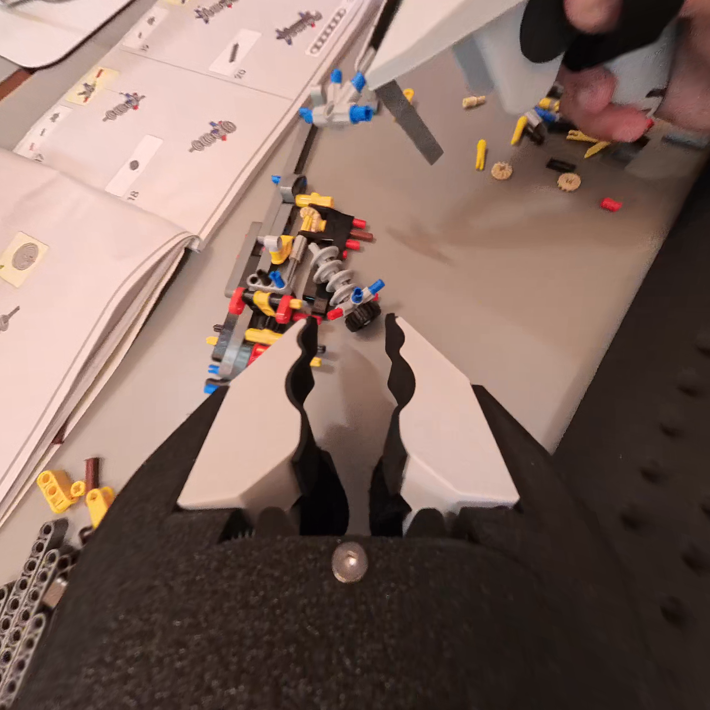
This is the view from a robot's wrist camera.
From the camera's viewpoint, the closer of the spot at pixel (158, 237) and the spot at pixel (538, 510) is the spot at pixel (538, 510).
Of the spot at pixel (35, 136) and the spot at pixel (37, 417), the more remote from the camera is the spot at pixel (35, 136).
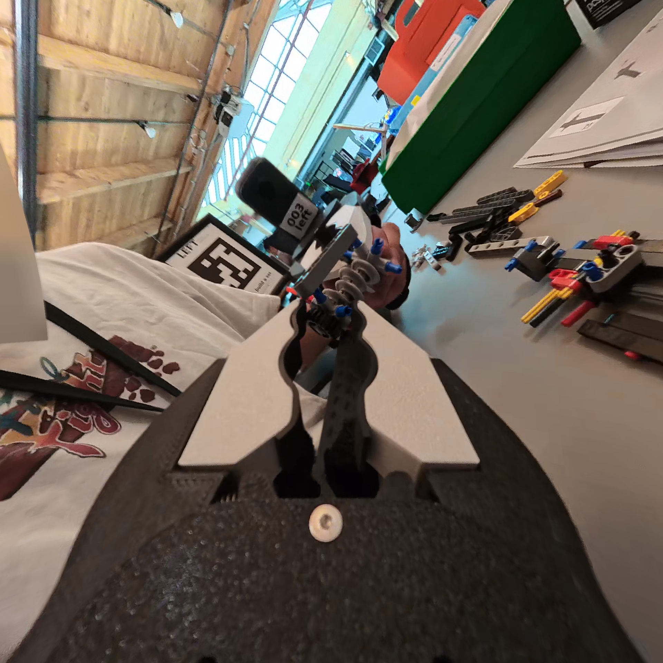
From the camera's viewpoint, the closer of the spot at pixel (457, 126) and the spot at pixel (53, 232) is the spot at pixel (457, 126).
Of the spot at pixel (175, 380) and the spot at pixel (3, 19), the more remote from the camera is the spot at pixel (3, 19).
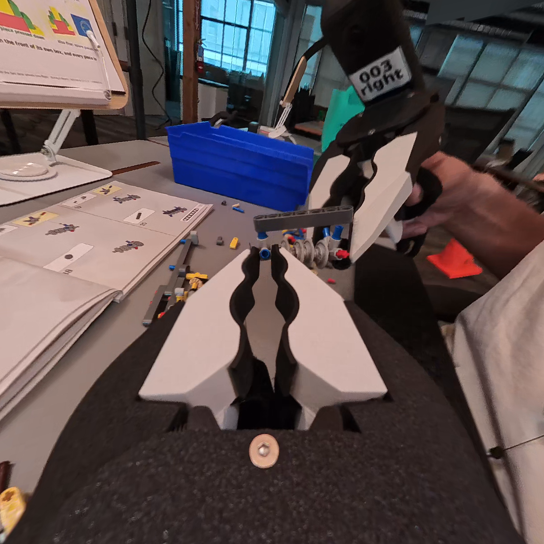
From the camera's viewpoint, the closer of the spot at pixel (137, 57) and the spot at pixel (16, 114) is the spot at pixel (137, 57).
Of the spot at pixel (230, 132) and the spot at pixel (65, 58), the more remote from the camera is the spot at pixel (230, 132).
